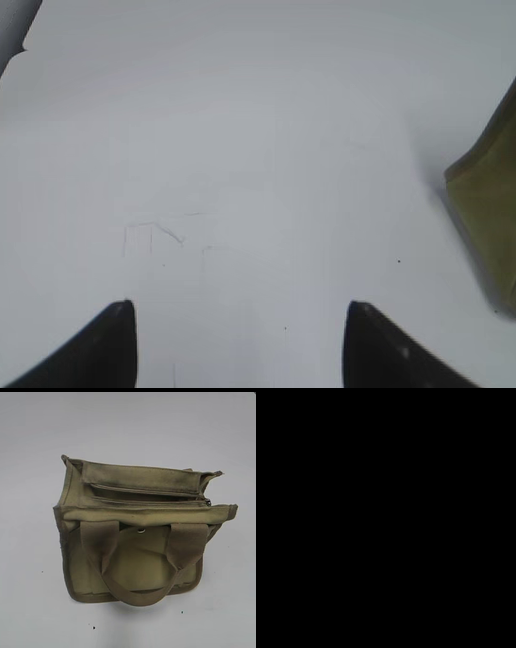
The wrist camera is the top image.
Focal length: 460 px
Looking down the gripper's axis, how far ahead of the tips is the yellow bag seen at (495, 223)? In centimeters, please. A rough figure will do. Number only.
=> 26
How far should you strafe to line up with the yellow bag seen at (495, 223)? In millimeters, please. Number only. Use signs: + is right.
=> 217
